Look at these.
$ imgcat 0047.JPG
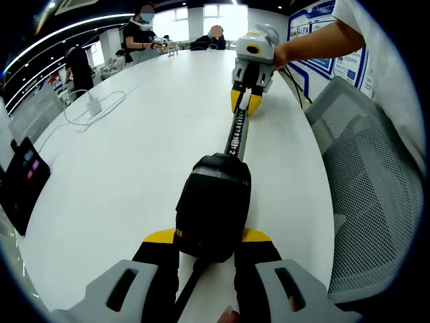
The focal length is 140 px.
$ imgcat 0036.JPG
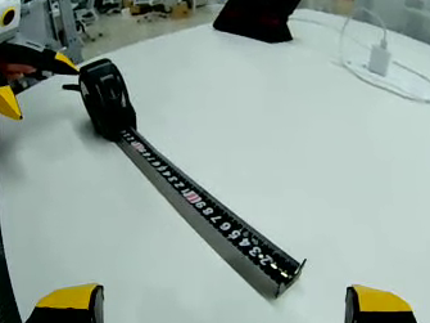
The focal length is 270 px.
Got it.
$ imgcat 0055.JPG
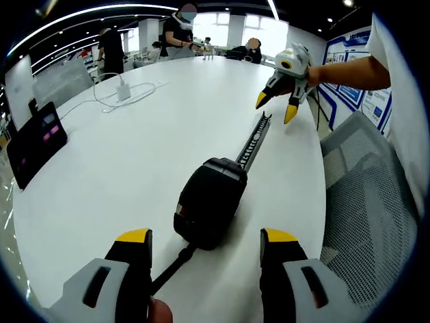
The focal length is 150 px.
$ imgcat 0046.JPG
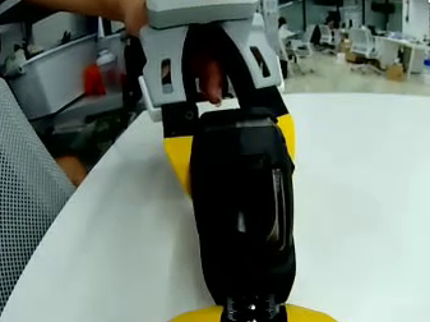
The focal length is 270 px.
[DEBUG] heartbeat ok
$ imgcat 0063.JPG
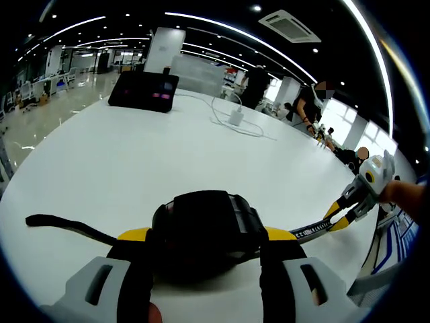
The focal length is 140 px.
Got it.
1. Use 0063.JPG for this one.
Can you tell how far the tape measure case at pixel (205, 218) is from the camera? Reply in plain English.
The depth is 7.5cm.
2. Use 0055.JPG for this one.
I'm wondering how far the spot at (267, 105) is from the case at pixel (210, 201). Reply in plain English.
It comes to 44.1cm.
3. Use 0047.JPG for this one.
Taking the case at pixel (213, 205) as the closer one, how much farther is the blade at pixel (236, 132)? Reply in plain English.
15.8cm farther.
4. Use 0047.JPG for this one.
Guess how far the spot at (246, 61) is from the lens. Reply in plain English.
Looks like 23.6cm.
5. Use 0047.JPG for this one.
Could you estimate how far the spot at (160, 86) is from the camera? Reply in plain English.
Around 42.5cm.
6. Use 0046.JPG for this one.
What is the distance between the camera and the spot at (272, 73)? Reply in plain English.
The camera is 18.1cm from the spot at (272, 73).
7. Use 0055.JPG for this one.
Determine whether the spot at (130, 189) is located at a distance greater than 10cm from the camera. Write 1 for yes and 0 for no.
1
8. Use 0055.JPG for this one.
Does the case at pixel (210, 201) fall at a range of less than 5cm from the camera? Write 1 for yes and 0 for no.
0
